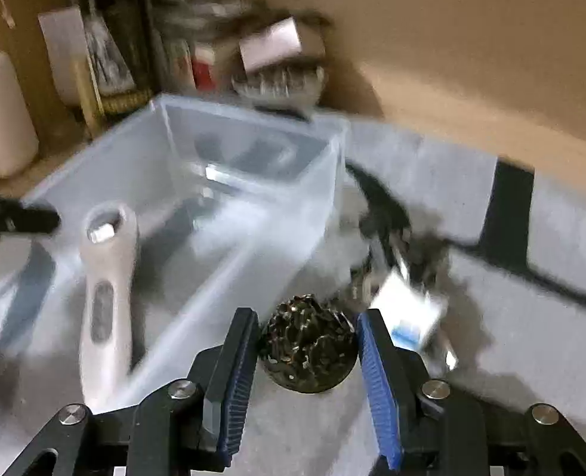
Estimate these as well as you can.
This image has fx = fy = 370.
> Which has the larger depth value, the grey mat at (554, 343) or the small white box at (410, 307)?
the grey mat
> Tell me the distance between the small white box at (410, 307) and the grey mat at (554, 343).
roughly 126 mm
> Camera-to-spot at pixel (144, 178) range?
roughly 289 mm
